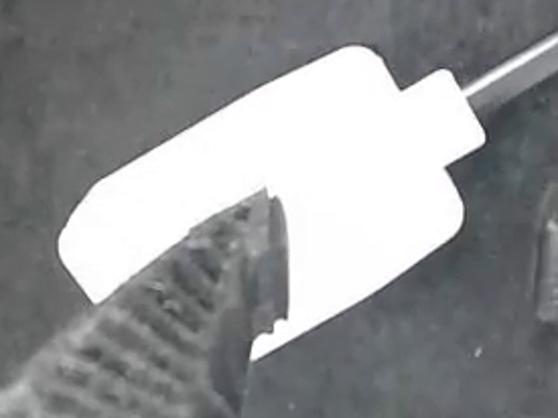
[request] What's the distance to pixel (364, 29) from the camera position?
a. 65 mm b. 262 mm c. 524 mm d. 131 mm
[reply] d. 131 mm
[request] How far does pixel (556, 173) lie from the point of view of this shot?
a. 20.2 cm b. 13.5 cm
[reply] b. 13.5 cm
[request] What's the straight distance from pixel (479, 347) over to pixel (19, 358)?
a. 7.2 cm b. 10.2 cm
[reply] a. 7.2 cm
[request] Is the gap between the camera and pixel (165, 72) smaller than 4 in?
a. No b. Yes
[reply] a. No
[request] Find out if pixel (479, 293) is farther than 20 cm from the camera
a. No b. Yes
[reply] a. No
